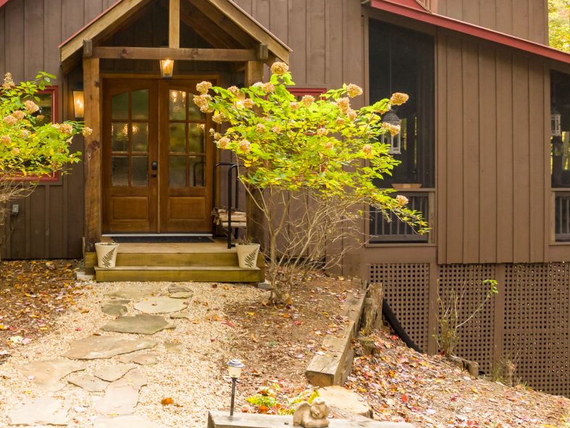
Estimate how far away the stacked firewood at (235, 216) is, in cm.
799.6
